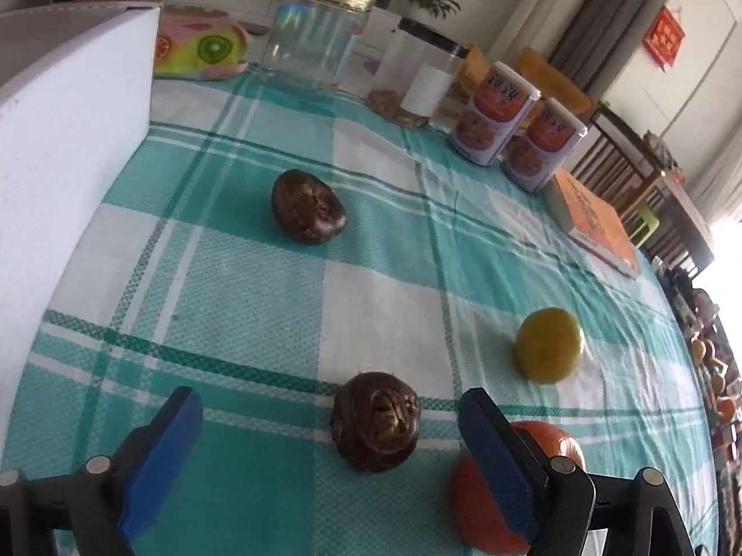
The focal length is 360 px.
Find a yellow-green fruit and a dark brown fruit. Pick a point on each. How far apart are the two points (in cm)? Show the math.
Yellow-green fruit: pixel (550, 337), depth ≈ 18.8 cm
Dark brown fruit: pixel (307, 207), depth ≈ 18.9 cm
Gap across the image ≈ 16.6 cm
Depth gap = 18.9 - 18.8 = 0.1 cm
Distance = √(gap across the image² + depth gap²) = √(16.6² + 0.1²) = 16.6 cm
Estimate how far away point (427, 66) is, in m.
0.302
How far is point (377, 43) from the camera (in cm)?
200.9
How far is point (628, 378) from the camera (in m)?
0.261
